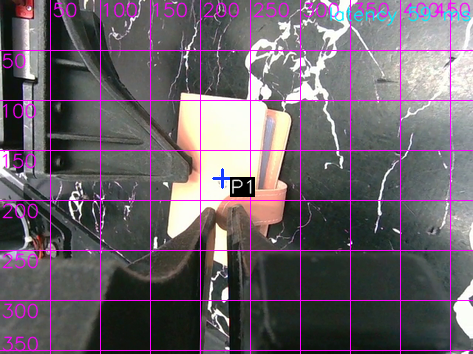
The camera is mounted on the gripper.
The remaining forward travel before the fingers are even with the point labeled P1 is 4 cm.
